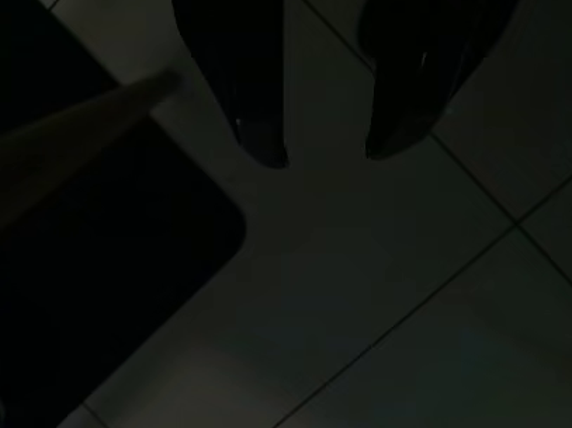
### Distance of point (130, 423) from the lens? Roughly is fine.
82 cm

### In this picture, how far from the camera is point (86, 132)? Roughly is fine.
44 cm

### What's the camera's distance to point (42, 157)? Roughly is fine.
38 cm

